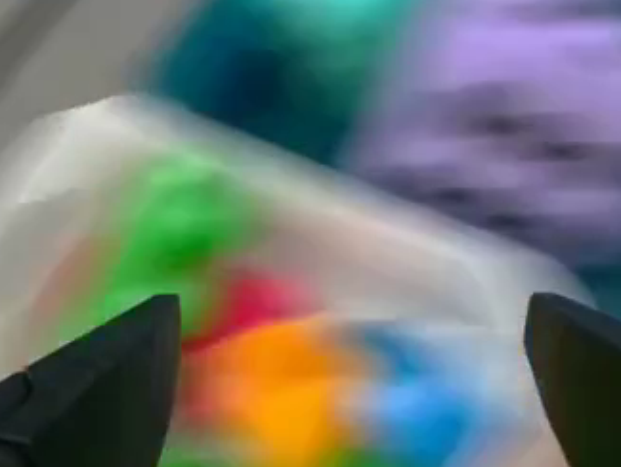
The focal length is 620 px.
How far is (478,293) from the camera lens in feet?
0.581

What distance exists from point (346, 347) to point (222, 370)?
4.3cm

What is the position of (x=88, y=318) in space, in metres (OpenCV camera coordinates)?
(-0.076, 0.029, 0.212)

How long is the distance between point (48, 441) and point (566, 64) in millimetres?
147

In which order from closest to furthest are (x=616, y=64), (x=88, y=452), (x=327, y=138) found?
(x=88, y=452) → (x=616, y=64) → (x=327, y=138)

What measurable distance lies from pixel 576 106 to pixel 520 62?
0.72 inches

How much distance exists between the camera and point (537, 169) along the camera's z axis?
0.174 metres

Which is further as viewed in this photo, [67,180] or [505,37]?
[67,180]

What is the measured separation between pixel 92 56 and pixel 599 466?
1.323 feet

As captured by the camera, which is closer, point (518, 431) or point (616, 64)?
point (616, 64)

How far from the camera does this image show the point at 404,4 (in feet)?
0.702

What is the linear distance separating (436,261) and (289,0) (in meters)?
0.133

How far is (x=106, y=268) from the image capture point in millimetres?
216

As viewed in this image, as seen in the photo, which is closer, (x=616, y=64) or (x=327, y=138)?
(x=616, y=64)

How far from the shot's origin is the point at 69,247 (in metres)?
0.248

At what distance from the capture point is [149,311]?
0.319 feet

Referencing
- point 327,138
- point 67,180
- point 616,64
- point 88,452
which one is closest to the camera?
point 88,452

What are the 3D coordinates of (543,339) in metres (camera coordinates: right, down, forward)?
(0.038, 0.017, 0.103)

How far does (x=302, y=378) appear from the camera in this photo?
20.8 centimetres

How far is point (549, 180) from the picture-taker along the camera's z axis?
0.575 feet

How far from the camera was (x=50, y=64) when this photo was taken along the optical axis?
1.378 ft

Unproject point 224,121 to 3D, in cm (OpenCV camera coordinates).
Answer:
(-4.0, -5.3, 29.0)

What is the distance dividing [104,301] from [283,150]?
119mm
